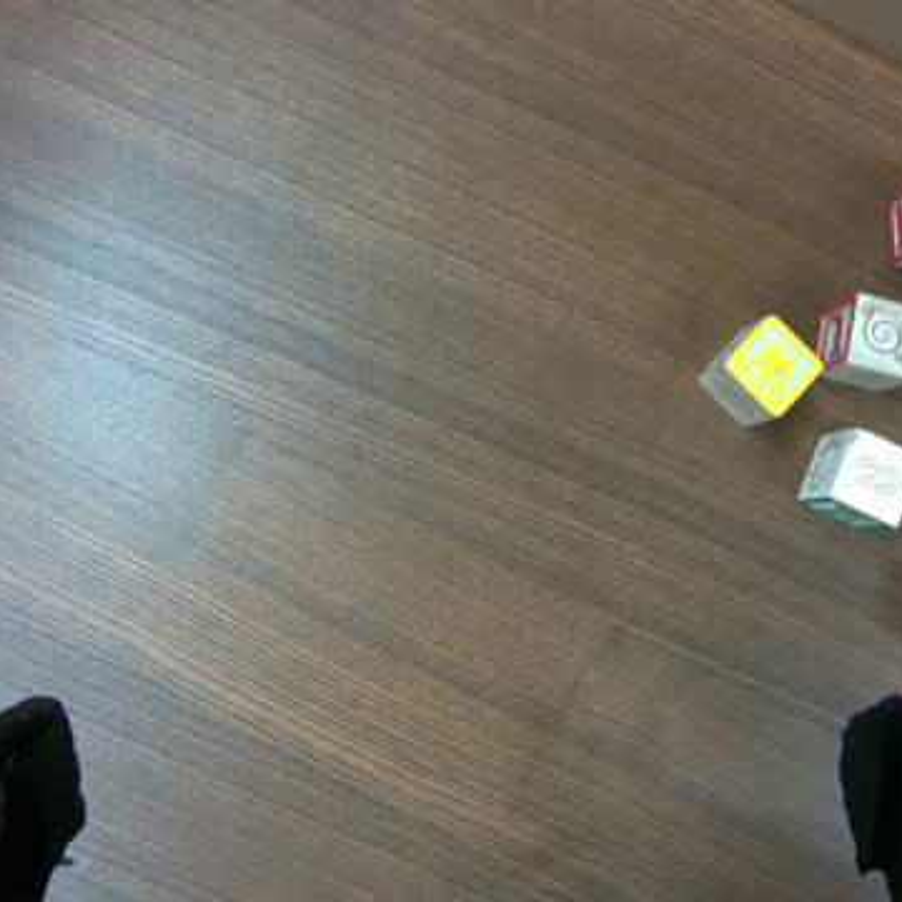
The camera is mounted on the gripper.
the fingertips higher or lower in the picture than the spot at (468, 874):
Higher.
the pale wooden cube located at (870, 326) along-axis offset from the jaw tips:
23.8 centimeters.
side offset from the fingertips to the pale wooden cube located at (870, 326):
15.6 centimeters right.
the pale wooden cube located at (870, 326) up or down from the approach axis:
Down.
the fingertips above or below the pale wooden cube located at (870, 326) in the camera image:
Below.
